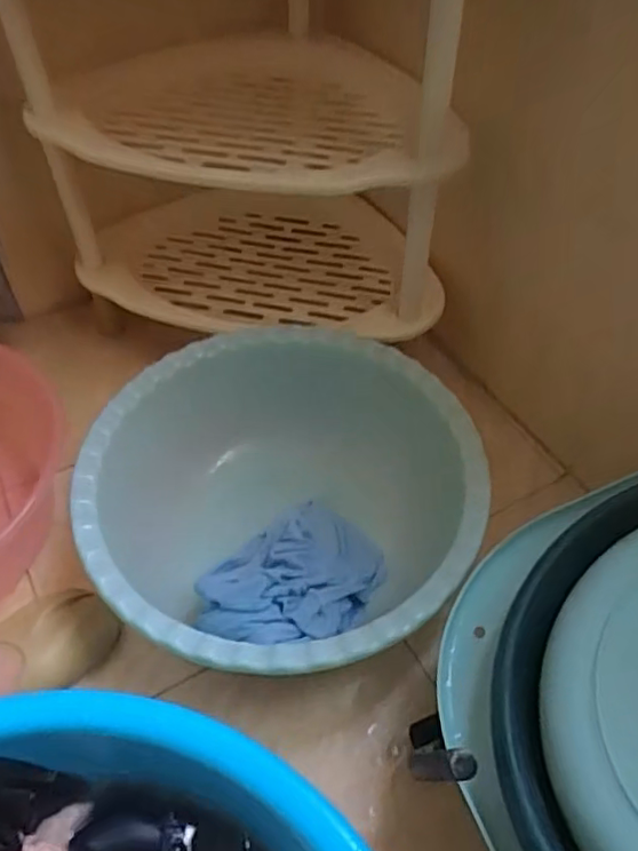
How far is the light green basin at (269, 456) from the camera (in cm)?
67.1
